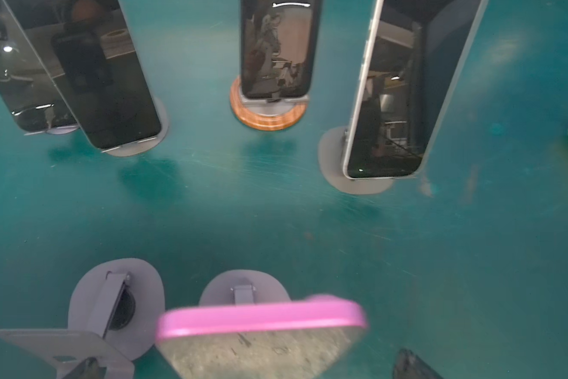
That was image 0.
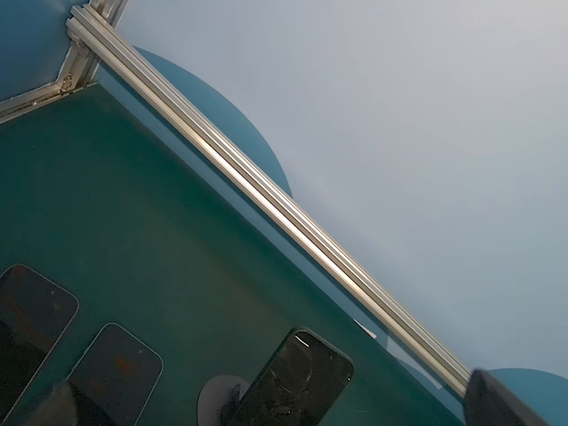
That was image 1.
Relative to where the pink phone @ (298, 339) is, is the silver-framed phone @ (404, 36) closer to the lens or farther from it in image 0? Farther.
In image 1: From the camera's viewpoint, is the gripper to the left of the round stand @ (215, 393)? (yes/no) No.
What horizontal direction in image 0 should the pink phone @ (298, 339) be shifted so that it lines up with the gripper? Left.
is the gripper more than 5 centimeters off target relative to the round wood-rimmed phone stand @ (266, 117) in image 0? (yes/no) No.
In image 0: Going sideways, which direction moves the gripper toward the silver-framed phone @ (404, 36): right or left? Right.
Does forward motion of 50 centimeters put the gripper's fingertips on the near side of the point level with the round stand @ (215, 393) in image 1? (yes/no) No.
